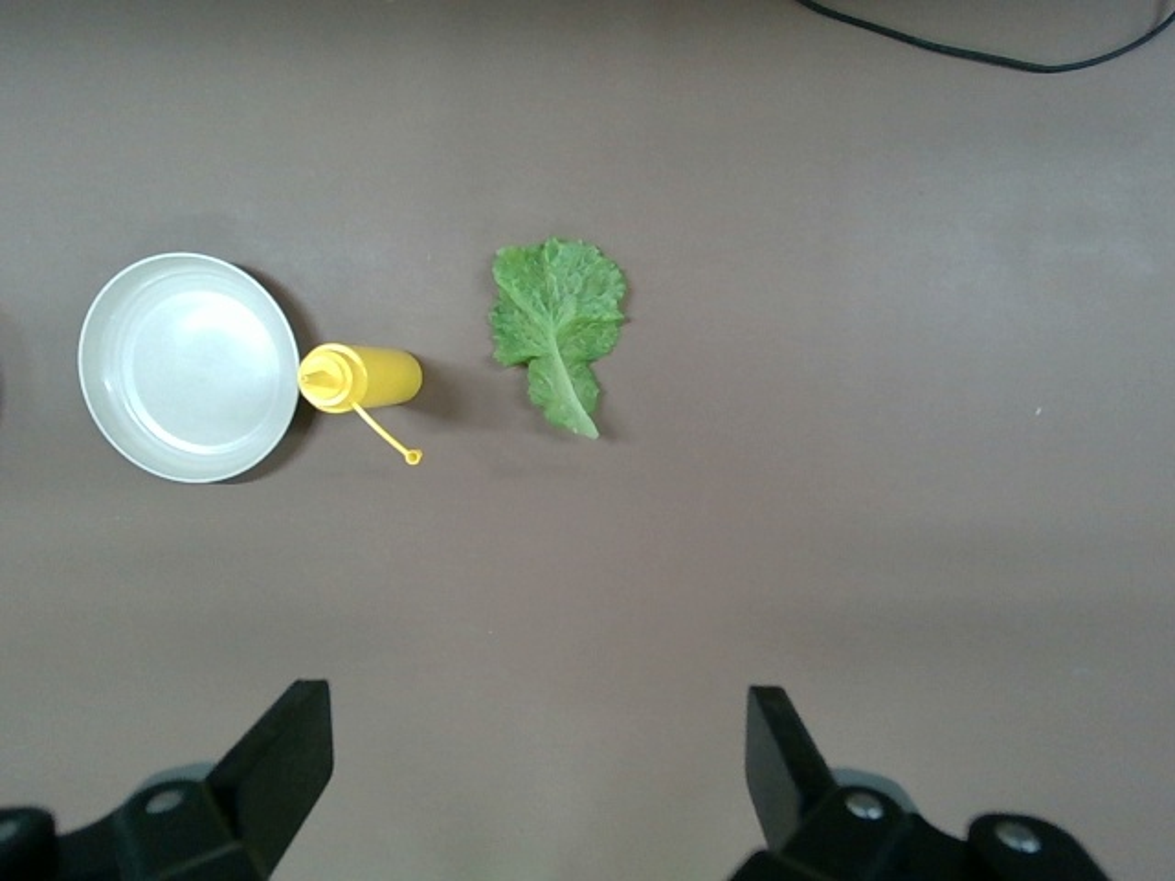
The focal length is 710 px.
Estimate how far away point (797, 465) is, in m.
0.615
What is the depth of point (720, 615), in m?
0.633
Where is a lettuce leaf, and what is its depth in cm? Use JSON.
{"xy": [557, 331], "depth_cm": 59.3}
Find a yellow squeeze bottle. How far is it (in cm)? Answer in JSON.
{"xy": [364, 377], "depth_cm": 48.9}
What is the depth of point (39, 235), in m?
0.633
